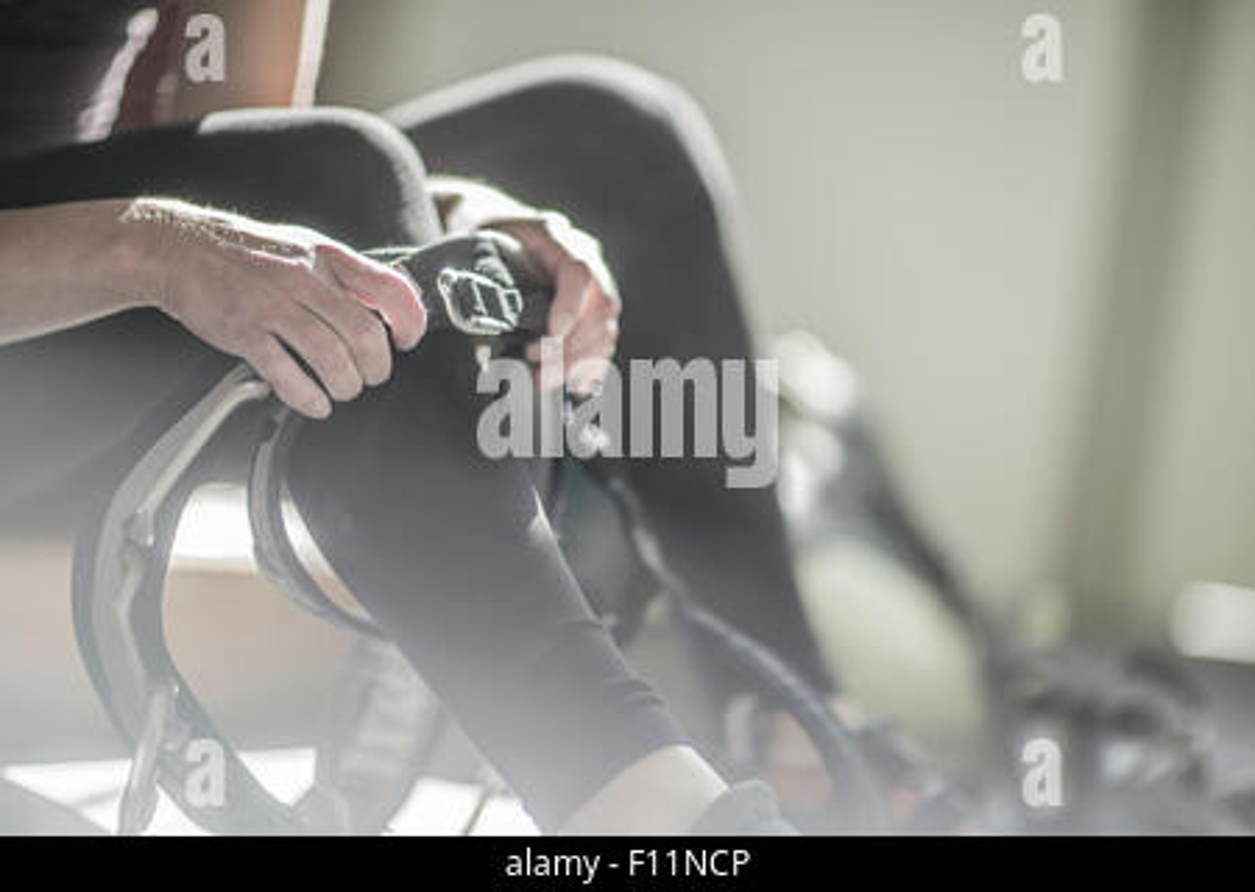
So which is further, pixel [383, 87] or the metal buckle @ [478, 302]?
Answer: Pixel [383, 87]
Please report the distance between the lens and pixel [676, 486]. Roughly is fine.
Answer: 1.4 m
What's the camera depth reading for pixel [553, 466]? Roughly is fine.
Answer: 1.3 m
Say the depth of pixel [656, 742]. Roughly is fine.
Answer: 1.1 m
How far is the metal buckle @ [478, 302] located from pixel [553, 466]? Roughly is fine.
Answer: 0.2 m
